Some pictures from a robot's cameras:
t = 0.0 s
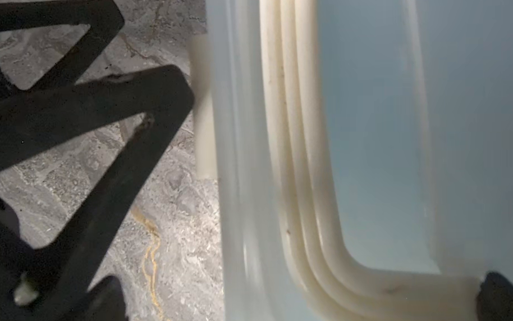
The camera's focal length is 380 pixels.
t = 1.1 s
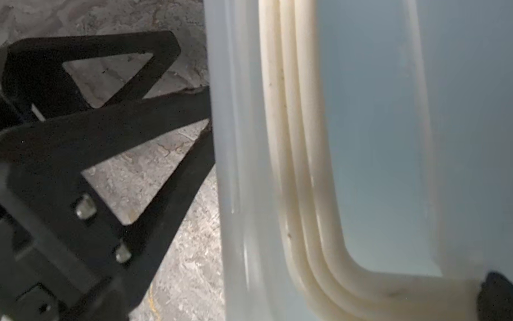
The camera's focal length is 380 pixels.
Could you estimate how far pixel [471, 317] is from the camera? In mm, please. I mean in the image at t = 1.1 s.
From where the picture was taken, pixel [471, 317] is about 112 millimeters away.
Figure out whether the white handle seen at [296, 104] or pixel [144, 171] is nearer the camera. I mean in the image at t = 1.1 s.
The nearer to the camera, of pixel [144, 171] and the white handle seen at [296, 104], is the white handle seen at [296, 104].
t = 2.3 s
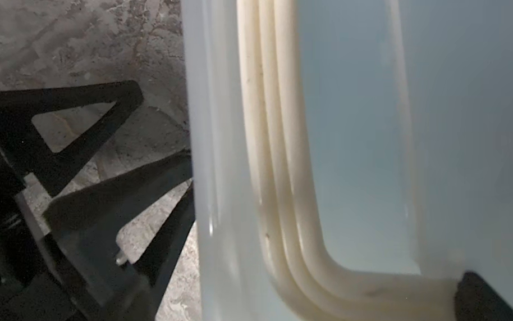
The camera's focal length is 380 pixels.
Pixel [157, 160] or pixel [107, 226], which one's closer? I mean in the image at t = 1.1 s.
Of the two, pixel [107, 226] and pixel [157, 160], the one nearest the camera is pixel [107, 226].
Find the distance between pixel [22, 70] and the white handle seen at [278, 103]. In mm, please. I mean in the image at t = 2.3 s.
Pixel [22, 70] and the white handle seen at [278, 103] sit about 264 millimeters from each other.
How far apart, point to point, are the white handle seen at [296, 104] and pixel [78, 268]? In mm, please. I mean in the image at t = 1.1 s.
From the white handle seen at [296, 104] to pixel [78, 268] it is 91 millimeters.
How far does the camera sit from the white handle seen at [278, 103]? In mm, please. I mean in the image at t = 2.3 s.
The distance between the camera and the white handle seen at [278, 103] comes out to 101 millimeters.
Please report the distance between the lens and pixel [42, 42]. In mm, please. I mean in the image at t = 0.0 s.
In camera coordinates, pixel [42, 42] has a depth of 299 millimeters.
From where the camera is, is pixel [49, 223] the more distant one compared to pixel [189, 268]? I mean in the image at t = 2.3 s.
No
